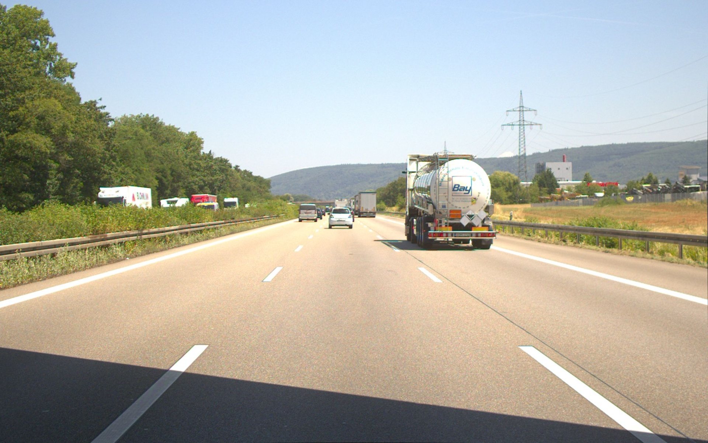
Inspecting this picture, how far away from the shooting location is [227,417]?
29.4 feet

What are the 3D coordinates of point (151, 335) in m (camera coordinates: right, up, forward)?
(-2.32, -1.37, 14.64)

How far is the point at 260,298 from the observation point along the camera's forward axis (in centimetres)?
2061

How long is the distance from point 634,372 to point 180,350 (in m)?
4.66

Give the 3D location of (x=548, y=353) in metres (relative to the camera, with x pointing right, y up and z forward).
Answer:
(2.03, -1.40, 13.03)

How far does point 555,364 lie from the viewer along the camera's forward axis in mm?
12172

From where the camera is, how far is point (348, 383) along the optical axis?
10.8 meters

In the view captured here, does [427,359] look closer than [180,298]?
Yes

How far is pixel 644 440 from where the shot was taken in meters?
8.17

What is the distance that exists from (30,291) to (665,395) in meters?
13.9

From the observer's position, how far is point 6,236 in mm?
26854

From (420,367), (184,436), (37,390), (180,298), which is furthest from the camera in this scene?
(180,298)

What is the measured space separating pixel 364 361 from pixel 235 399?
9.24ft

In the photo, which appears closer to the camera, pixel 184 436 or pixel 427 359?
pixel 184 436

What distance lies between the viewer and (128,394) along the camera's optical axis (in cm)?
1015

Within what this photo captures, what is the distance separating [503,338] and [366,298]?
616 centimetres

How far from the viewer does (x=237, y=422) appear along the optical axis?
8.84 metres

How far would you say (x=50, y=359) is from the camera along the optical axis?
40.1 feet

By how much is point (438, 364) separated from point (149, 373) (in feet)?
9.11

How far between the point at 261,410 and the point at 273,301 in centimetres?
1034

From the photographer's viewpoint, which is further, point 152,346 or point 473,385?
point 152,346

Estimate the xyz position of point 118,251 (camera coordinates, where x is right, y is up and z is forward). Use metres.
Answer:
(-6.47, -0.95, 35.04)

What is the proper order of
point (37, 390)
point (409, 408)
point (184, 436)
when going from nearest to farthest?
point (184, 436) < point (409, 408) < point (37, 390)
